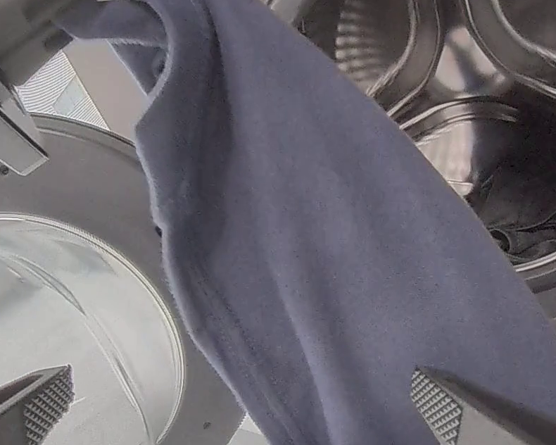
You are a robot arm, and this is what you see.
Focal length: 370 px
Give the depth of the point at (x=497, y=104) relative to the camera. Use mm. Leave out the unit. 425
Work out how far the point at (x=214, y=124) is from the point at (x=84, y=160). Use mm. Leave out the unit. 197
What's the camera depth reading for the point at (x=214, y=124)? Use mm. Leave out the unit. 117
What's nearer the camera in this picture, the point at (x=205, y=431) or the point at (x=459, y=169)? point at (x=205, y=431)
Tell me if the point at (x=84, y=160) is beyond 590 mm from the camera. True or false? false
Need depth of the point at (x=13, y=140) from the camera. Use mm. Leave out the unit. 122
